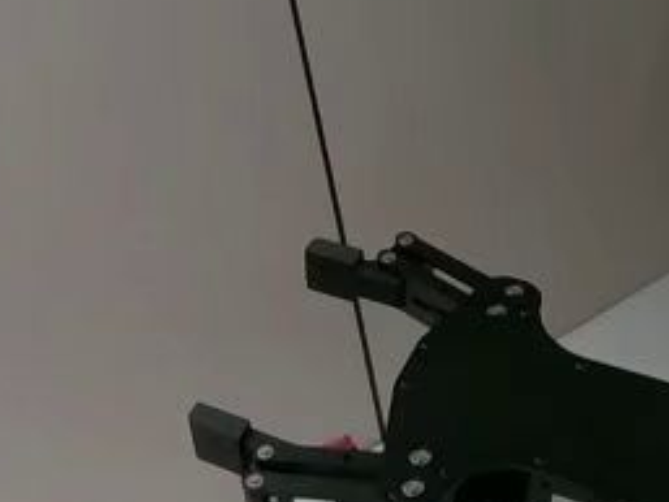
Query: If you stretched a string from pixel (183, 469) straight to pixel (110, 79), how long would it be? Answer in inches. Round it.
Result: 9
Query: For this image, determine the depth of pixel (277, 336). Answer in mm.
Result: 585
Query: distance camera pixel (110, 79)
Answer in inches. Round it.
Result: 19
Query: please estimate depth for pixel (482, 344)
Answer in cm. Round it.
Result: 29
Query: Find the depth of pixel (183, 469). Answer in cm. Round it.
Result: 56
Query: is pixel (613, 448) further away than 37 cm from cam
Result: no
